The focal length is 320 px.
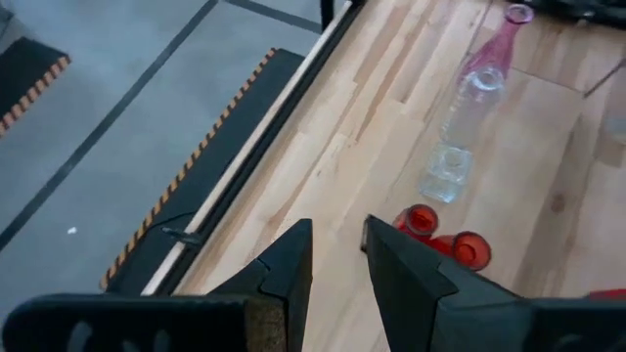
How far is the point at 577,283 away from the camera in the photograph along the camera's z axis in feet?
1.477

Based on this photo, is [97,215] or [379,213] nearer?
[379,213]

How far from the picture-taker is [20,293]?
1.414 m

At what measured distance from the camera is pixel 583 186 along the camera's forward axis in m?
0.502

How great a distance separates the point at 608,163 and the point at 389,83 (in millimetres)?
386

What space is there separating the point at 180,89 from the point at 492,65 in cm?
170.0

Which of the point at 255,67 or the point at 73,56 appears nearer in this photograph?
the point at 255,67

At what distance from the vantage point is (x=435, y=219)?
13.89 inches

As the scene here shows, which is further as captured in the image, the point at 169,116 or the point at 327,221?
the point at 169,116

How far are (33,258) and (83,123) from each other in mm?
744

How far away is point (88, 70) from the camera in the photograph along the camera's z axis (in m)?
1.923

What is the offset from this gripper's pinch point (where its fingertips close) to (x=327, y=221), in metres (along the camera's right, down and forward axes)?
(0.010, 0.051, 0.412)

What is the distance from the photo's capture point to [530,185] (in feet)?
1.534

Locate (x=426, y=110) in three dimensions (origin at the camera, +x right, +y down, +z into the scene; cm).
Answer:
(20.7, -12.6, 58.4)

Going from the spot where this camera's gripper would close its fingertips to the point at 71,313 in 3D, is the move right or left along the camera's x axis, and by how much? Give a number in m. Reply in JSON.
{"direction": "left", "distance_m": 0.037}

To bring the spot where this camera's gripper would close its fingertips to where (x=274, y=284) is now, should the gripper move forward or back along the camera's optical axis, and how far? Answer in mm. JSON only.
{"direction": "back", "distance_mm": 47}

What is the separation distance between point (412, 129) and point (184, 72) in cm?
165.5

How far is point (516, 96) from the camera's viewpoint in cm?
52.7

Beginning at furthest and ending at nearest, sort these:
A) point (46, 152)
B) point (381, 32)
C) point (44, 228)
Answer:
point (46, 152) > point (44, 228) > point (381, 32)

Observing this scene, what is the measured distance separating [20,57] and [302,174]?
2.482 m

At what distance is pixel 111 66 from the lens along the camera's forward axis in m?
1.918

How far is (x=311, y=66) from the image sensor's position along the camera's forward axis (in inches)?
25.19

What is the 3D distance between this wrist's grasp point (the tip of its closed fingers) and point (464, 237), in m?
0.291

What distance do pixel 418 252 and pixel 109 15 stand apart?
271.6 cm

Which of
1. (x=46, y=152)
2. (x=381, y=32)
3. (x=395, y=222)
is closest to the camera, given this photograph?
(x=395, y=222)

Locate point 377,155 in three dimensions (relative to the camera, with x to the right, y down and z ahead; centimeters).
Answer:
(10.9, -4.0, 55.9)

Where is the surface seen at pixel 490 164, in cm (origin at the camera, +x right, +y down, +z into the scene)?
(27.1, -2.2, 48.6)
